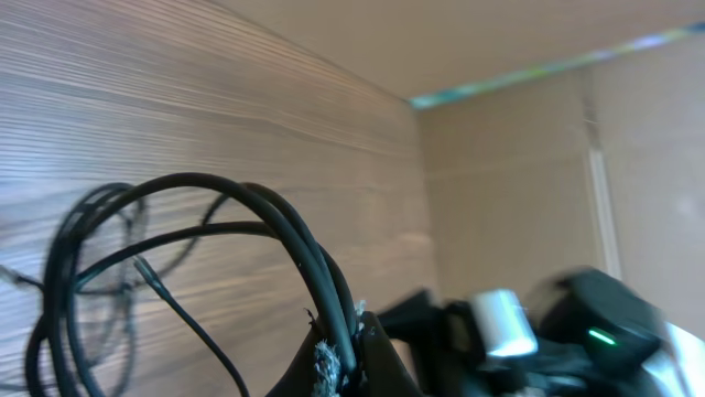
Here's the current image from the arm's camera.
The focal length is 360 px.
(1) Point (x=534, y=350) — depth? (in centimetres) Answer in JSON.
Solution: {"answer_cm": 20.8}
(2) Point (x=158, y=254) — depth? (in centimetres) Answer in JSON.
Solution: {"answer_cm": 38.1}
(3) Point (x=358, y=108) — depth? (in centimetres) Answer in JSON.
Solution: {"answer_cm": 79.6}
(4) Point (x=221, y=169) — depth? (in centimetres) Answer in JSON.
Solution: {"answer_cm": 46.7}
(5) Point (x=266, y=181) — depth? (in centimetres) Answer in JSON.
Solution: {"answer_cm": 53.2}
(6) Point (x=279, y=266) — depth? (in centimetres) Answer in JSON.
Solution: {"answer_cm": 52.9}
